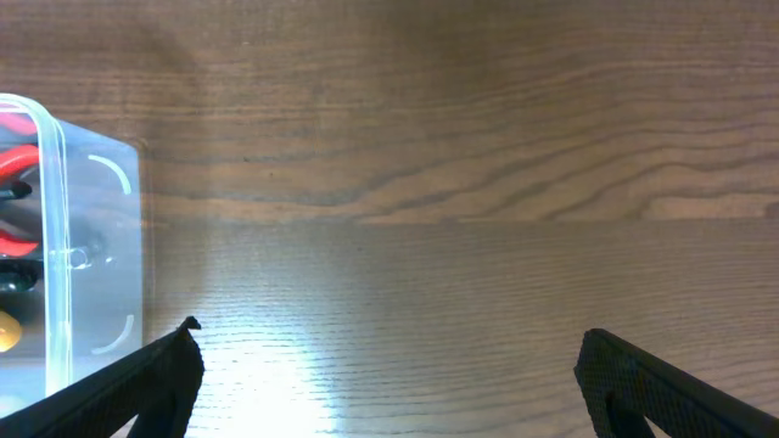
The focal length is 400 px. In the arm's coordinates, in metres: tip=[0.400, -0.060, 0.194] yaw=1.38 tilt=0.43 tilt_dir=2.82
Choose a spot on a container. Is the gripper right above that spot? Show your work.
Container: pixel (79, 312)
Where the gripper would land: (371, 264)
Offset right in the picture ≈ -0.215 m
Offset up in the picture ≈ -0.036 m
Picture right, in the arm's axes = (cos(yaw), sin(yaw)) = (cos(1.38), sin(1.38)) = (0.190, 0.982)
Picture up, in the arm's axes = (-sin(yaw), cos(yaw)) = (-0.982, 0.190)
Move = offset right × picture right + offset up × picture up = -0.215 × (0.190, 0.982) + (-0.036) × (-0.982, 0.190) = (-0.005, -0.218) m
Target = tip + move = (0.400, -0.060) + (-0.005, -0.218) = (0.395, -0.278) m
Distance to move = √((-0.005)² + (-0.218)²) = 0.218 m
Lined up (within 0.02 m)? 0.218 ≥ 0.02, so no
